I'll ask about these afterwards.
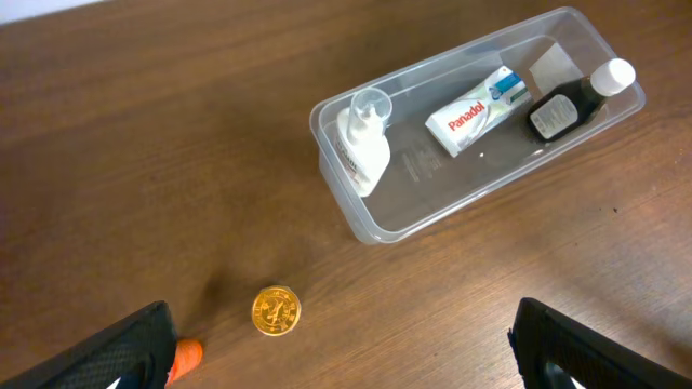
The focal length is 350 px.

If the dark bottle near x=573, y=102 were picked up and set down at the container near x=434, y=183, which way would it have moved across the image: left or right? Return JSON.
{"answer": "left"}
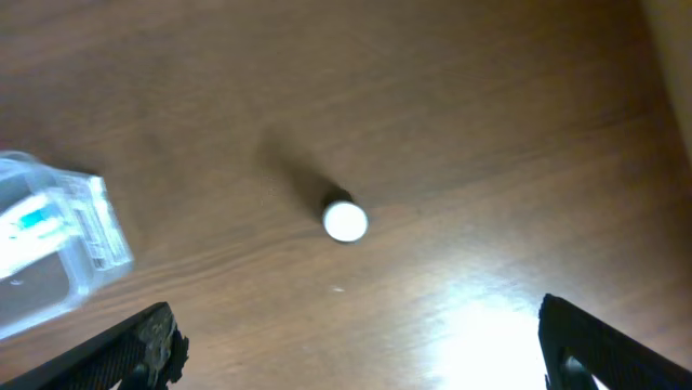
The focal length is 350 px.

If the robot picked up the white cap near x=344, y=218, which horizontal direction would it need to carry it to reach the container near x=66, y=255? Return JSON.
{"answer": "left"}
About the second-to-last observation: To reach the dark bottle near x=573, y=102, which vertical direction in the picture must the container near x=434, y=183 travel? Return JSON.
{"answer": "up"}
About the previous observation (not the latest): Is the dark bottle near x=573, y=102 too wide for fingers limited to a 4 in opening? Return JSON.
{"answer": false}
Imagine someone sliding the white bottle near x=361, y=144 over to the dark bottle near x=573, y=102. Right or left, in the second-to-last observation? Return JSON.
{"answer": "right"}
